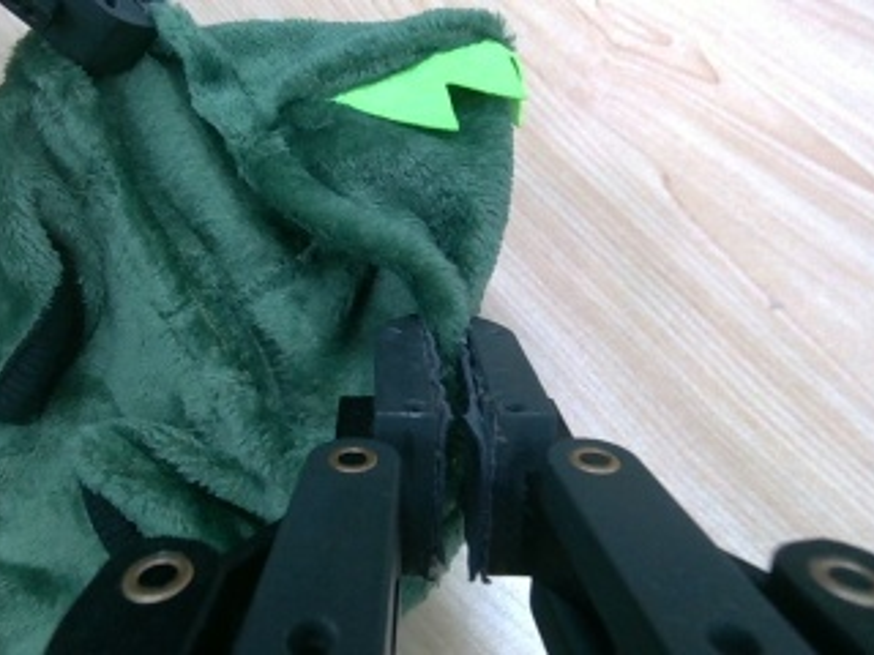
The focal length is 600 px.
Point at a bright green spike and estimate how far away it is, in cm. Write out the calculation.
Position in the image: (408, 96)
Edges: (334, 98), (522, 81)
Apparent size = sqrt((522 - 334)^2 + (98 - 81)^2) = 189 px
Physical size ≈ 3.2 cm
Distance from the camera = focal length * physical size / apparent size = 600 * 3.2 / 189 = 10.2 cm
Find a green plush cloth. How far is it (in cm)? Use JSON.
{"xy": [255, 219], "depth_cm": 11.5}
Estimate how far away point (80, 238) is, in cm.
12.4
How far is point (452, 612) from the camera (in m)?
0.158
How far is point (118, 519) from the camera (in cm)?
10.5
